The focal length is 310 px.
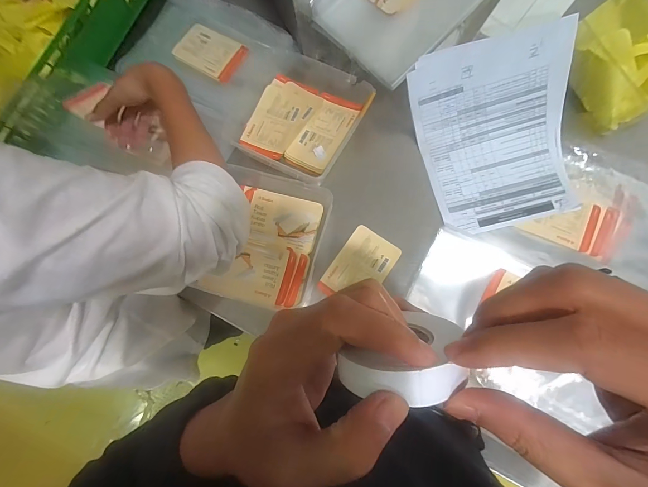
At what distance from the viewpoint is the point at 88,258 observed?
9.76 inches

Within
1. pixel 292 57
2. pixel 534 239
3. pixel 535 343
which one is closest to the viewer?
pixel 535 343

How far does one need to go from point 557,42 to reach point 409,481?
1.929 feet

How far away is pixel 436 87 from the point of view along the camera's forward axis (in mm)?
503

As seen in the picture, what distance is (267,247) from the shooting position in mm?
501

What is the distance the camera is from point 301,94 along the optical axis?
551mm

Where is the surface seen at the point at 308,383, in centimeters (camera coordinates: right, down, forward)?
(-0.9, 7.9, 17.5)

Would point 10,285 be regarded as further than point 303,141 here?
No

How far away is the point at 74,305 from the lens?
13.95 inches

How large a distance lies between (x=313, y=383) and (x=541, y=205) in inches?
19.89

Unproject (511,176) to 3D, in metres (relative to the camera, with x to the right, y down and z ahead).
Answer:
(0.313, -0.112, 0.524)

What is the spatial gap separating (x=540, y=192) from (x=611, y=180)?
108 millimetres

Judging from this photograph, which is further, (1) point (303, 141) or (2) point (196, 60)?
(2) point (196, 60)

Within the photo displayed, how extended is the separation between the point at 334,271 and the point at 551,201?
0.368 metres

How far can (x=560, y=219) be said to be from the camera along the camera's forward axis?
19.56 inches

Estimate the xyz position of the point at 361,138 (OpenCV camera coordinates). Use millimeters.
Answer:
(70, -195, 585)

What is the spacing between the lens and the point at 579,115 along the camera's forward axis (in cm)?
53.4

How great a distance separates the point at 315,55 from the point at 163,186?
427 millimetres

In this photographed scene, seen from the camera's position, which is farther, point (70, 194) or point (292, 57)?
point (292, 57)

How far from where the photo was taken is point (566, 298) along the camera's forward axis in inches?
4.39

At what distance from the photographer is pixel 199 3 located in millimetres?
622

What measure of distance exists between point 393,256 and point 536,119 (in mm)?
319

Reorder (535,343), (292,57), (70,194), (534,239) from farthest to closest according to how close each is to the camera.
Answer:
1. (292,57)
2. (534,239)
3. (70,194)
4. (535,343)
